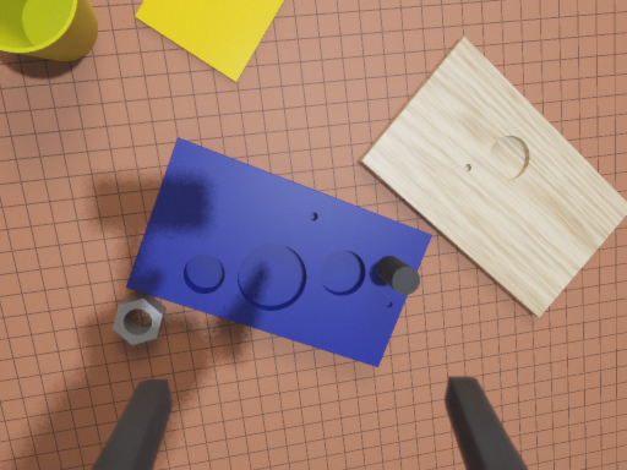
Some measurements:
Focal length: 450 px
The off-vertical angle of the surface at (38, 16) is 90°.
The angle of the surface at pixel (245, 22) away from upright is 90°.
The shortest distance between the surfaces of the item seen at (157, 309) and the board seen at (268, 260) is 0.4 centimetres.
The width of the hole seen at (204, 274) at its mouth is 3.0 centimetres.
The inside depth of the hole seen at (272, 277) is 1.3 centimetres.
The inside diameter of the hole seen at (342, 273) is 3.6 centimetres.
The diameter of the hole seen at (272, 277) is 5.2 centimetres.
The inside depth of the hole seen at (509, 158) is 0.6 centimetres.
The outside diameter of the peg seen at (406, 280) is 2.0 centimetres.
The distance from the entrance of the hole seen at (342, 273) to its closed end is 1.2 centimetres.
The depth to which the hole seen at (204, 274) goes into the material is 1.7 centimetres.
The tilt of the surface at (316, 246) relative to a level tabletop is 0°.
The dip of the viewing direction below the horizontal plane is 79°.
